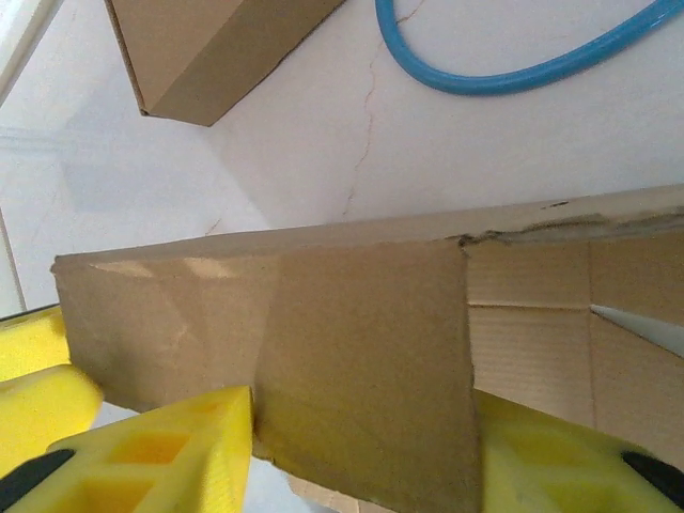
From where this photo was taken, how far away is point x=177, y=377?

11.1 cm

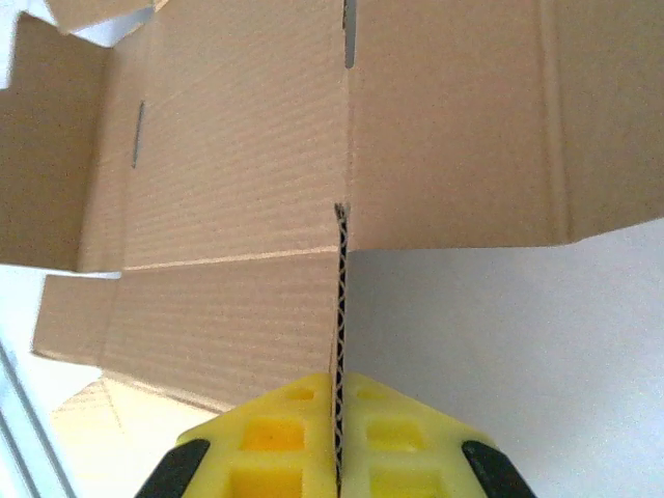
From where this photo was taken, how far away is point x=190, y=87?

18.3 cm

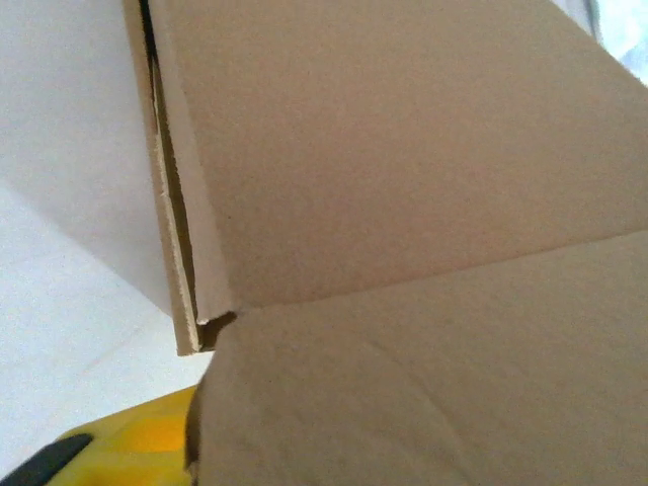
From where this photo was taken, how far away is point x=22, y=403?

15.0 cm

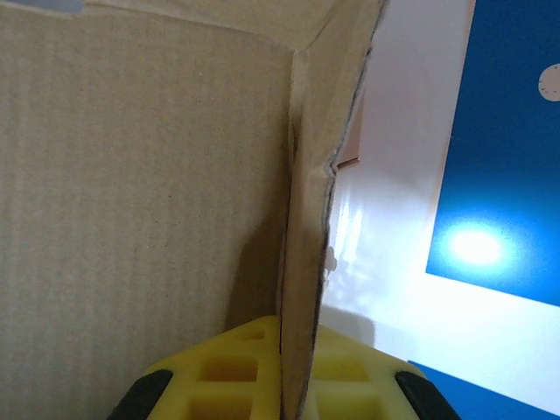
From where this photo was taken, how far away is point x=443, y=132?

39.7 cm

